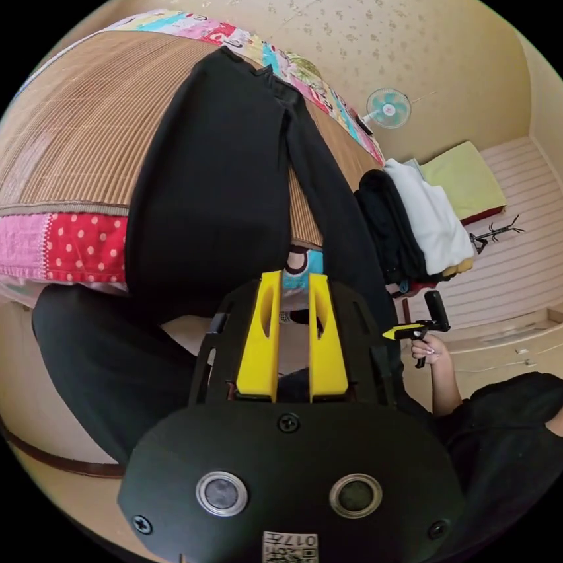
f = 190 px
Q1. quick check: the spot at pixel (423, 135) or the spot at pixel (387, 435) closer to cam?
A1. Comparing the spot at pixel (423, 135) and the spot at pixel (387, 435), the smaller distance from the camera belongs to the spot at pixel (387, 435).

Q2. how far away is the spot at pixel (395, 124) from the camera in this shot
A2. From where the picture was taken, the spot at pixel (395, 124) is about 43.0 in away.

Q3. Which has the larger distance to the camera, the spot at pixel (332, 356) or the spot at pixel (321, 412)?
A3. When the spot at pixel (332, 356) and the spot at pixel (321, 412) are compared by camera distance, the farther is the spot at pixel (332, 356).

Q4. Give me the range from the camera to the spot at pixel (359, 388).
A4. The image puts the spot at pixel (359, 388) at a depth of 2.3 in.

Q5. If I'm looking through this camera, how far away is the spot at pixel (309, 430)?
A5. The distance from the camera to the spot at pixel (309, 430) is 1.7 in.

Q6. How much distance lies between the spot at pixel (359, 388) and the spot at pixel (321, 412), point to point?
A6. In the real scene, the spot at pixel (359, 388) and the spot at pixel (321, 412) are separated by 0.8 in, point to point.

